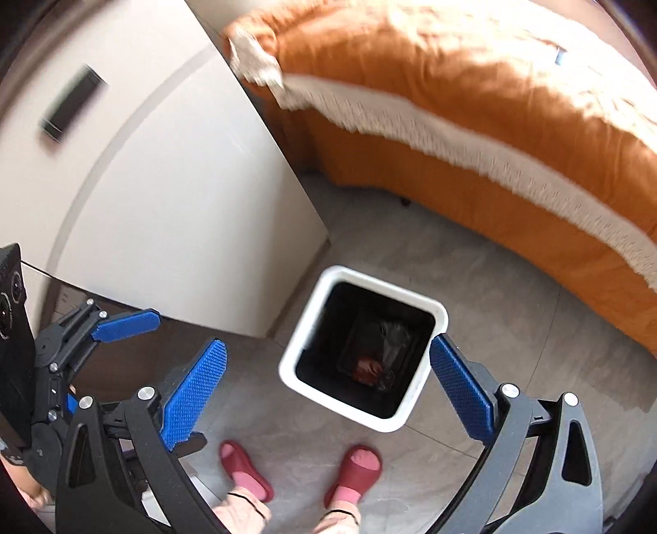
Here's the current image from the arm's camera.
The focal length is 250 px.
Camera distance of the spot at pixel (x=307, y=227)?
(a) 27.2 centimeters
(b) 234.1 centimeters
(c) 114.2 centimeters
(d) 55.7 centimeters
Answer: d
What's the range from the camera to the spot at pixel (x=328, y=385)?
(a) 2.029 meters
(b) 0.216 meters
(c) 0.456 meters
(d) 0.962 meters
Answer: c
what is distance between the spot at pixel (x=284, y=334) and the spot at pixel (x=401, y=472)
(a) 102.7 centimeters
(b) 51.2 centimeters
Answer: b
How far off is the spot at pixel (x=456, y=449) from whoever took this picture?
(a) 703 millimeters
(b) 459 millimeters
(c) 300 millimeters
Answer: b
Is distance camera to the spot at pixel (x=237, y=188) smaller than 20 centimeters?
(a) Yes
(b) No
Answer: b
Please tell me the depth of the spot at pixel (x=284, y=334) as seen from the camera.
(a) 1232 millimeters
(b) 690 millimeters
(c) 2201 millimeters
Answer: b
